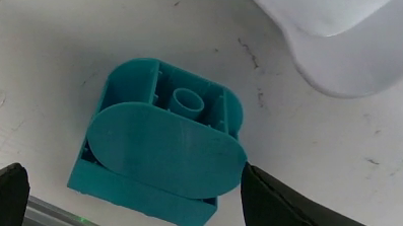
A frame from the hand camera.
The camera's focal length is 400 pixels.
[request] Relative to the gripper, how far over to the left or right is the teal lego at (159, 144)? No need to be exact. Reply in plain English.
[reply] The side-to-side move that centers the gripper on the teal lego at (159, 144) is 10 mm to the right.
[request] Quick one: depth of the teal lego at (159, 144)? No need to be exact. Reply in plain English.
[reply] The depth of the teal lego at (159, 144) is 149 mm.
